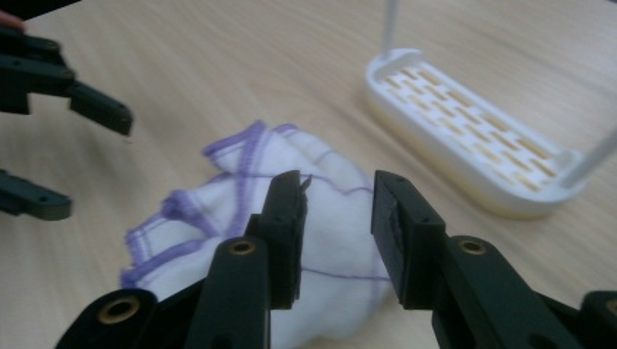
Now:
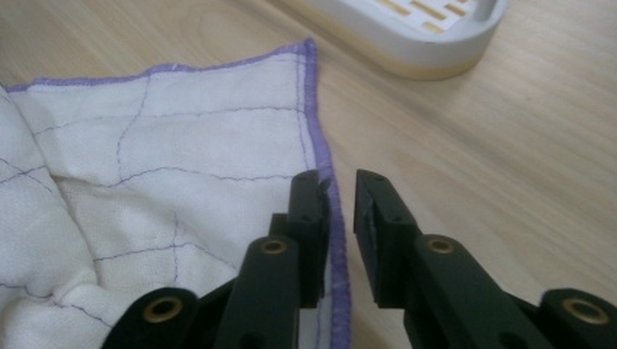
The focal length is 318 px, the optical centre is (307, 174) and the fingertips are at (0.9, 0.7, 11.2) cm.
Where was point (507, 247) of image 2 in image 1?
out of view
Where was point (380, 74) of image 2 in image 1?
[473, 207]
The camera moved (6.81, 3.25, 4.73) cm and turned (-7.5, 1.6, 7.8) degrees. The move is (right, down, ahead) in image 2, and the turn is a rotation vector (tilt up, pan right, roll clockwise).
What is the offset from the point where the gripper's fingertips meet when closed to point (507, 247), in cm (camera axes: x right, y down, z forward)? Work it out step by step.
In image 1: out of view, so can't triangulate
Estimated depth ≈ 12.4 cm
Right of the camera = (x − centre x) × depth / focal length = (507 − 307) × 12.4 / 318 = 7.8 cm
Down from the camera = (y − centre y) × depth / focal length = (247 − 174) × 12.4 / 318 = 2.8 cm
Offset = (right, down, depth) − fingertips = (7.8, 2.8, 12.4) − (0.9, 0.7, 11.2) = (6.9, 2.1, 1.2) cm
Would the fingertips close on that exact spot? no
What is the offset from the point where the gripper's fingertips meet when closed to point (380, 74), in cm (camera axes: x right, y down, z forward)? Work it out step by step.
In image 1: (473, 207)
Lens distortion: small
Without the rotation = (473, 207) rotated by (7.5, -1.6, -7.8) degrees = (462, 143)
Disparity in x = 462 − 380 = 82 px
Pixels from centre = 462 − 307 = 155 px
Depth = (focal length × move right − pixels from centre × move ahead) / disparity = (318 × 6.81 − 155 × 4.73) / 82 = (2165.58 − 733.15) / 82 = 1432.43 / 82 = 17.5 cm
Right of the camera = (x − centre x) × depth / focal length = (380 − 307) × 17.5 / 318 = 4.0 cm
Down from the camera = (y − centre y) × depth / focal length = (74 − 174) × 17.5 / 318 = -5.5 cm
Offset = (right, down, depth) − fingertips = (4.0, -5.5, 17.5) − (0.9, 0.7, 11.2) = (3.1, -6.2, 6.3) cm
Would the fingertips close on that exact spot? no
